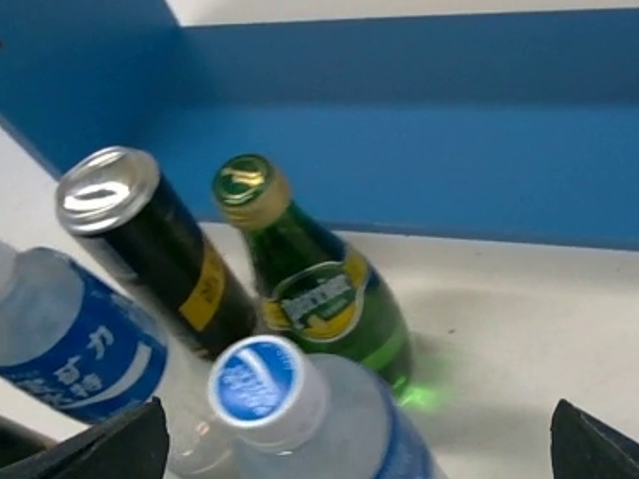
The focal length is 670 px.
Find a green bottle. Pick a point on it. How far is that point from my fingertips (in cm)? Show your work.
Where the fingertips would meet: pixel (355, 424), depth ~ 14.9 cm
Green bottle: pixel (325, 300), depth ~ 30.3 cm
Ahead = object depth - fingertip depth = 30.3 - 14.9 = 15.4 cm
Right of the fingertips ~ -1.9 cm
Down from the fingertips ~ -3.6 cm
Total distance = sqrt(ahead**2 + right**2 + down**2) = sqrt(15.4**2 + (-1.9)**2 + (-3.6)**2) = 15.9 cm
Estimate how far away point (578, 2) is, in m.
0.505
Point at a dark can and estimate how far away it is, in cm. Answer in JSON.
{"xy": [117, 206], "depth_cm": 32.5}
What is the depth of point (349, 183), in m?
0.475
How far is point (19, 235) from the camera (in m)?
0.548
